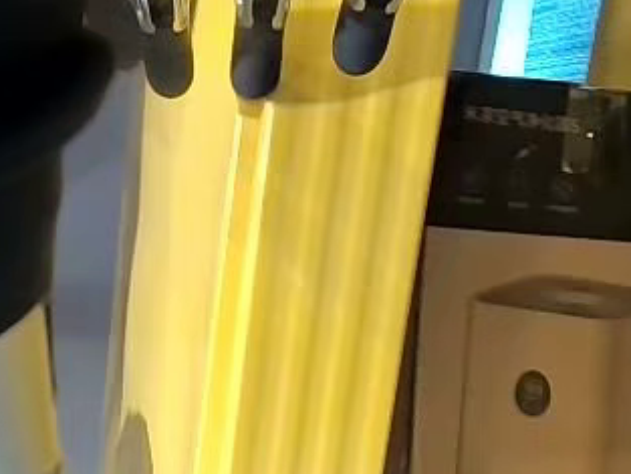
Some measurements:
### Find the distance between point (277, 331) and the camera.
That's 16.4 cm.

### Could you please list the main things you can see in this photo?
A yellow ridged panel, dark fittings, a beige appliance

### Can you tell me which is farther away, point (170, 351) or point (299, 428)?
Point (170, 351) is further.

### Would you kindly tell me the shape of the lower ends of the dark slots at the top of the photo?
The lower ends of the dark slots are rounded.

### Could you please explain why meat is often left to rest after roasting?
Resting helps the meat hold on to its juices when it is sliced.

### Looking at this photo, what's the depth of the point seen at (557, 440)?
It's roughly 47.9 cm from the lens.

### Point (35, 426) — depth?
I'd say 9.0 cm.

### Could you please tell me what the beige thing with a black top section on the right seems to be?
Some kind of household appliance

